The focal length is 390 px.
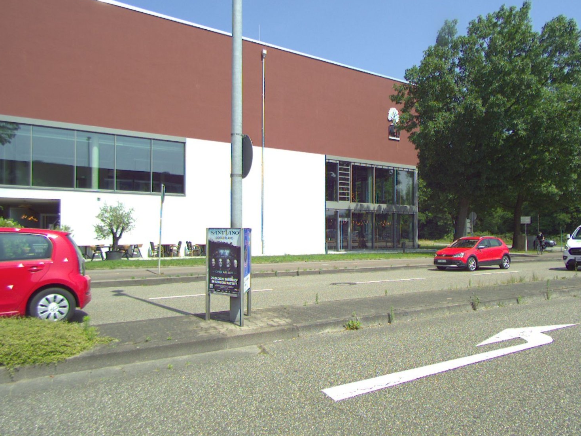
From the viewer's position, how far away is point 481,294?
744 centimetres

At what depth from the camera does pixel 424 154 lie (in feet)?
93.4

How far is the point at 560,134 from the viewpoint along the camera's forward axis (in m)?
24.7

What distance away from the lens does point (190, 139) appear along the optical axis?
24.9 metres

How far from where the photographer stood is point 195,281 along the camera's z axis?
12271mm

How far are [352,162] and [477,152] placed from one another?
9.49 metres

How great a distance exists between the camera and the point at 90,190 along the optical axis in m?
22.0

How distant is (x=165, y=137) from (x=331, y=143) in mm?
12643

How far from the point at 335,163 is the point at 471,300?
24578mm

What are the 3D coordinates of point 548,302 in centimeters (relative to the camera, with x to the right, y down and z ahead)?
(503, 157, 756)

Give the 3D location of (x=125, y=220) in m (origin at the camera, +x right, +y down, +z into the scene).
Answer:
(-8.08, 0.13, 19.08)

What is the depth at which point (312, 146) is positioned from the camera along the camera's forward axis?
2959cm

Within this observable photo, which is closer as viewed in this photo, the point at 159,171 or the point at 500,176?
the point at 500,176

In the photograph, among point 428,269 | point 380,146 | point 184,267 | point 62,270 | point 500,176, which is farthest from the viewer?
point 380,146

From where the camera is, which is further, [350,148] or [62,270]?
[350,148]

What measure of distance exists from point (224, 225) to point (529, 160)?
1047 inches

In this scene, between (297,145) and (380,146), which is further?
(380,146)

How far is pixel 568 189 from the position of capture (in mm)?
37366

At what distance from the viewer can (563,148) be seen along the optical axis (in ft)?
91.1

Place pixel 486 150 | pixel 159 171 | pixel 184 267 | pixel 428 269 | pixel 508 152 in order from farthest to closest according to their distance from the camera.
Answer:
1. pixel 159 171
2. pixel 486 150
3. pixel 508 152
4. pixel 428 269
5. pixel 184 267

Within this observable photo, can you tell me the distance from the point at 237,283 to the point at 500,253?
53.6ft

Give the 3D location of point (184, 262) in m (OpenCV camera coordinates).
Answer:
(-4.40, 1.78, 16.13)

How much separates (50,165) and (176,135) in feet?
52.0
